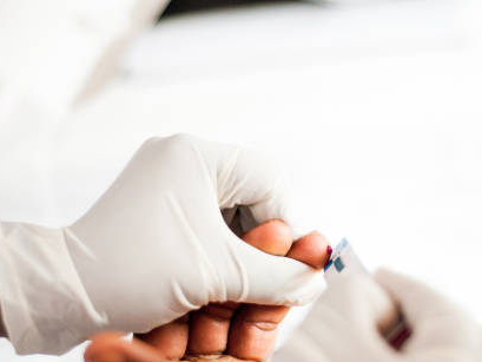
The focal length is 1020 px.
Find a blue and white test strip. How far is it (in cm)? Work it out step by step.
Location: (356, 267)
Edges: (334, 249), (403, 342)
Apparent size = sqrt((403 - 334)^2 + (342 - 249)^2) = 116 px
True size ≈ 6.5 cm
Distance = focal length * true size / apparent size = 1020 * 6.5 / 116 = 57.2 cm
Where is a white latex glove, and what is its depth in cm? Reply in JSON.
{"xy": [147, 250], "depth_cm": 56.3}
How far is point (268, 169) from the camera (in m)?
0.60
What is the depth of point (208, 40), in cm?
78.3
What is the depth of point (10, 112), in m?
0.70
